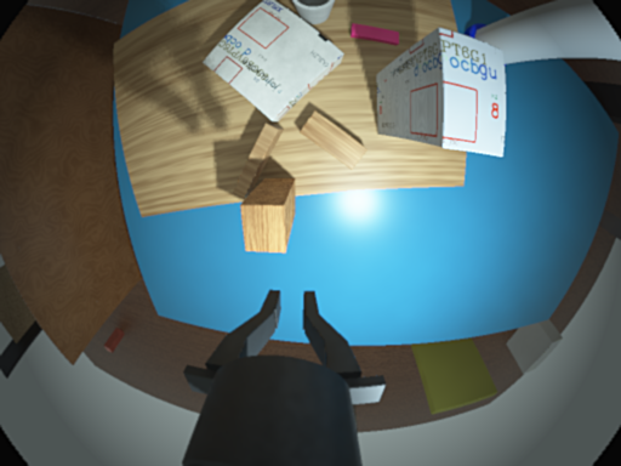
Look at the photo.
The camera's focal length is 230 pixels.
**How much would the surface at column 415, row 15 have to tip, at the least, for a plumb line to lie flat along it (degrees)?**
around 90 degrees

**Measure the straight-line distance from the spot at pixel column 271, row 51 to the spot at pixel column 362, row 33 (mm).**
around 134 mm

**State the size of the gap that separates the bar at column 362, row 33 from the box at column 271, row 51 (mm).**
around 42 mm

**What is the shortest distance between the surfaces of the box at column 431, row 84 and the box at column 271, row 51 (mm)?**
around 54 mm

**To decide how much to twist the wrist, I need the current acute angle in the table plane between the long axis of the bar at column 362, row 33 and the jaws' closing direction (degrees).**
around 2 degrees

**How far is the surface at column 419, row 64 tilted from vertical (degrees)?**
around 0 degrees

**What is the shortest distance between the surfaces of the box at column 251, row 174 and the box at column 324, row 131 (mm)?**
around 25 mm

